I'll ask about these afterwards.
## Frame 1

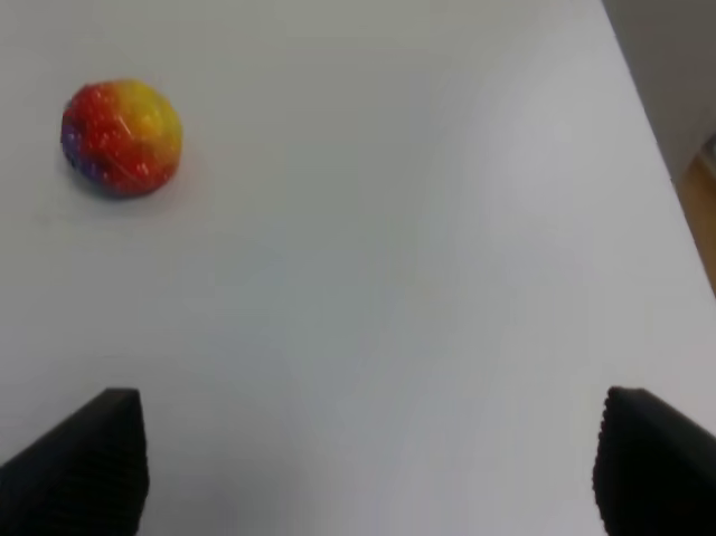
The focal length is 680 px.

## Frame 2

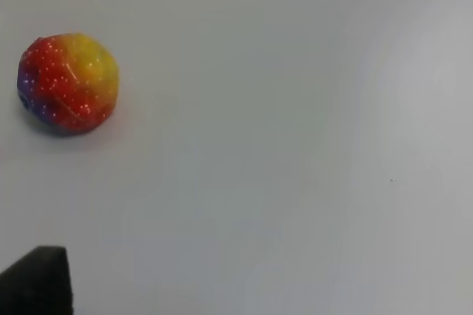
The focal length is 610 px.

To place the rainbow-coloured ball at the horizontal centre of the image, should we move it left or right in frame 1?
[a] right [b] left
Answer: [a]
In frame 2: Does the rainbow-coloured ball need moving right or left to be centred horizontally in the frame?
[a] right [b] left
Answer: [a]
